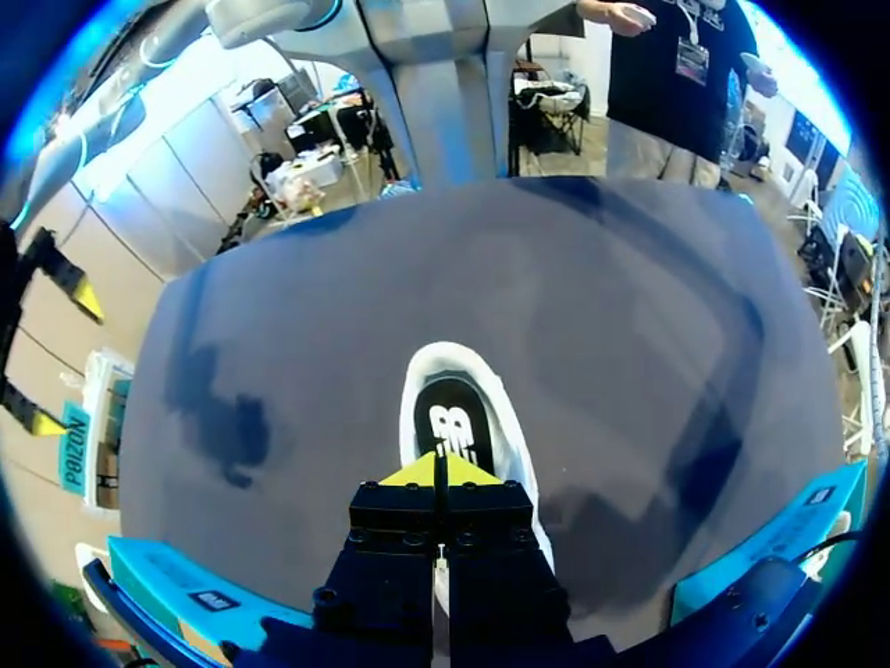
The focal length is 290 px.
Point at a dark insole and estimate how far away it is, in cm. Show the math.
Location: (449, 409)
Endpoints: (415, 432), (487, 424)
Span in pixels = sqrt((487 - 415)**2 + (432 - 424)**2) = 72 px
Actual span ~ 5.6 cm
Distance = focal length * actual span / span in pixels = 290 * 5.6 / 72 = 22.6 cm
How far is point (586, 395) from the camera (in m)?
0.279
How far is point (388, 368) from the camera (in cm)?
33.3
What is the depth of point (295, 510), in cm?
26.9
